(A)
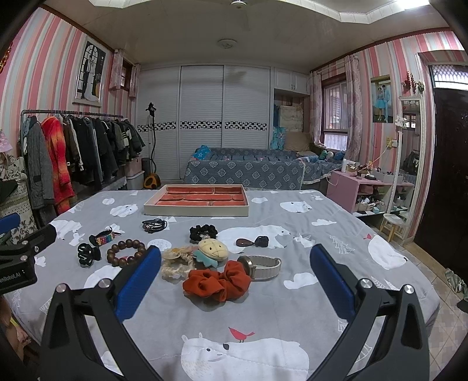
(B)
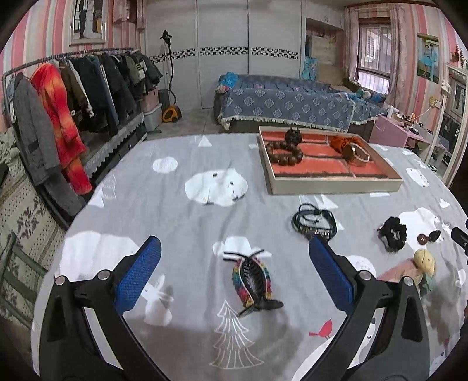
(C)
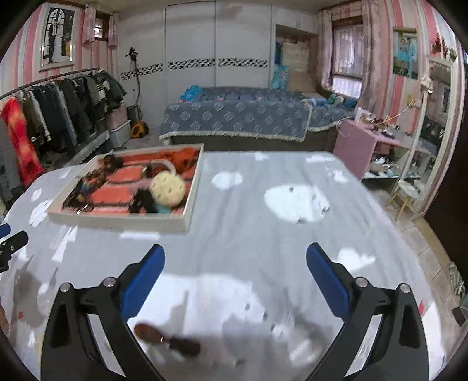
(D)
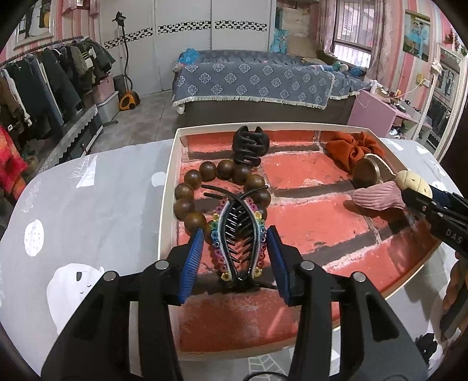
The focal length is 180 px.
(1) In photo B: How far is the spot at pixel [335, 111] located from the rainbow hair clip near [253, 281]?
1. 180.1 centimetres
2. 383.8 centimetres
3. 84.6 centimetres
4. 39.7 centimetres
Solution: 1
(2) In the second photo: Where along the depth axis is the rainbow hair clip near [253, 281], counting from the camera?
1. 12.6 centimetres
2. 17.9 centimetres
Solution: 2
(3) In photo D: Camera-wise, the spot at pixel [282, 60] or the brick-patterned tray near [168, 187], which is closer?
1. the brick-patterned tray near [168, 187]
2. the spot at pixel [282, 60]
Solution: 1
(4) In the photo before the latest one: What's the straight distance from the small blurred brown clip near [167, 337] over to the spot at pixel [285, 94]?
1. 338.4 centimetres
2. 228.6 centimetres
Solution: 1
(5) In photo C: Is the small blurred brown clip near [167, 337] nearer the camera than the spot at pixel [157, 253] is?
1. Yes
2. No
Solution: 2
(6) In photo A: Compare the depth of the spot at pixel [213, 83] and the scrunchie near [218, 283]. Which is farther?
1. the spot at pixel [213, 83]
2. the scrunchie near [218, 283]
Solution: 1
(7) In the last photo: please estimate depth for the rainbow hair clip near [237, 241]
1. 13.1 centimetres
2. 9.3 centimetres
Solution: 1
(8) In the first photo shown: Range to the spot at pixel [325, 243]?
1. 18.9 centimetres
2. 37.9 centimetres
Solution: 2
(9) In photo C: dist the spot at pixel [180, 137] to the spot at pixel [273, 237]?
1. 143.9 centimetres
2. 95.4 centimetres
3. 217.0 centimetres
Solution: 1
